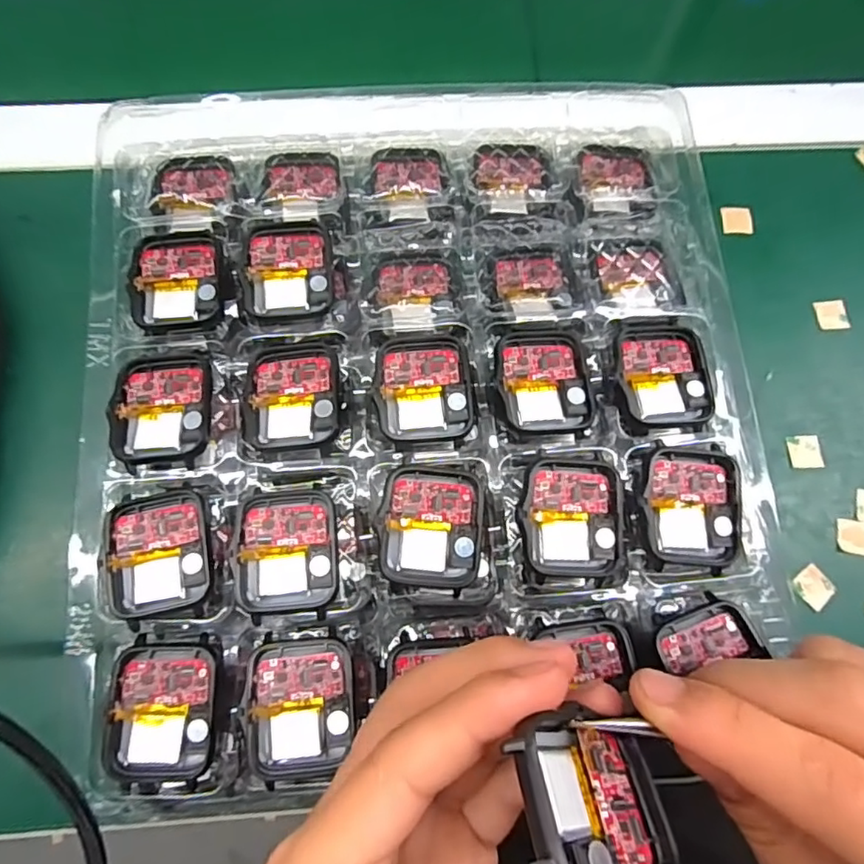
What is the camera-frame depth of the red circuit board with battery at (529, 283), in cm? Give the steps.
Opposite edges: (484, 292), (576, 292)
Actual span across the line of sight ≈ 4.1 cm
Span in the image = 576 − 484 = 92 px
Focal length ≈ 570 px
Depth = focal length × actual span / span in the image = 570 × 4.1 / 92 = 25.4 cm
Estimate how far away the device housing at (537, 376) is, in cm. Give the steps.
Opposite edges: (543, 333), (543, 433)
Actual span across the line of sight ≈ 4.1 cm
Span in the image = 433 − 333 = 100 px
Depth = focal length × actual span / span in the image = 570 × 4.1 / 100 = 23.4 cm
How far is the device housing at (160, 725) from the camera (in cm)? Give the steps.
Opposite edges: (156, 645), (156, 789)
Actual span across the line of sight ≈ 5.1 cm
Span in the image = 789 − 645 = 144 px
Depth = focal length × actual span / span in the image = 570 × 5.1 / 144 = 20.2 cm
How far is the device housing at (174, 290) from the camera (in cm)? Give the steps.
Opposite edges: (128, 285), (233, 285)
Actual span across the line of sight ≈ 4.4 cm
Span in the image = 233 − 128 = 105 px
Depth = focal length × actual span / span in the image = 570 × 4.4 / 105 = 23.9 cm
